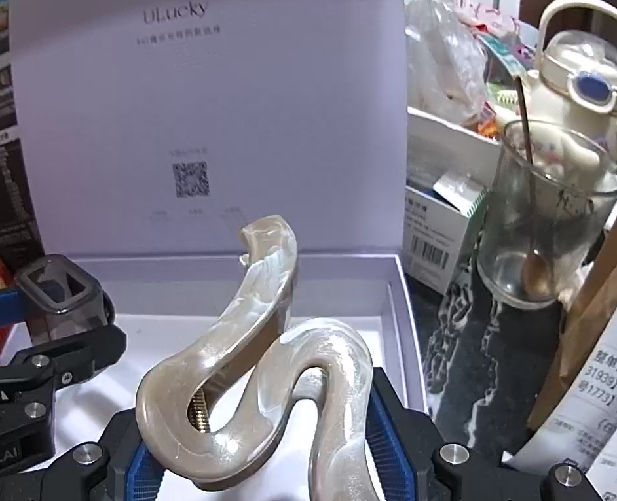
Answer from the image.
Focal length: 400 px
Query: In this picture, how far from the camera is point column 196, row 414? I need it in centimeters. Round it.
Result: 9 centimeters
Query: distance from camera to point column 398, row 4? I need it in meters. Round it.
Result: 0.16 meters
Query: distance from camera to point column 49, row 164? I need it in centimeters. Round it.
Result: 20 centimeters
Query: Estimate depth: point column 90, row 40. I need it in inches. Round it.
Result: 7 inches
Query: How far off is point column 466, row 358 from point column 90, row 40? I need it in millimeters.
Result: 285 millimeters
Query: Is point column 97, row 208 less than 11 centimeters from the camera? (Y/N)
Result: N
